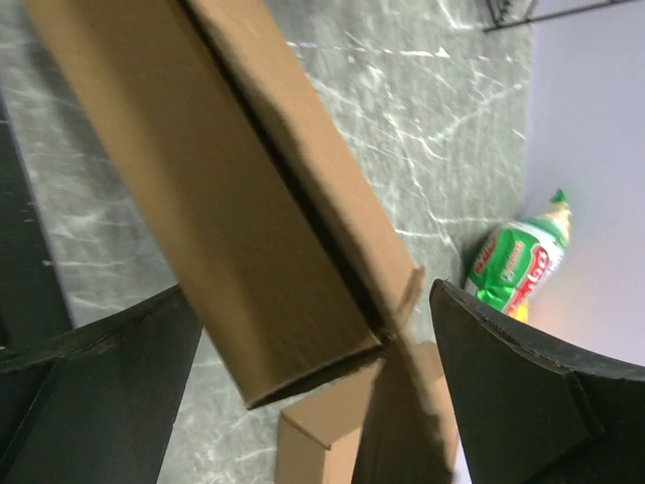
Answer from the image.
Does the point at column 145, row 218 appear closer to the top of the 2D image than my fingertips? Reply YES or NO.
YES
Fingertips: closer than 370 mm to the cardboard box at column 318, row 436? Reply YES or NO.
YES
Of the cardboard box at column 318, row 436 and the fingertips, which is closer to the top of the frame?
the fingertips
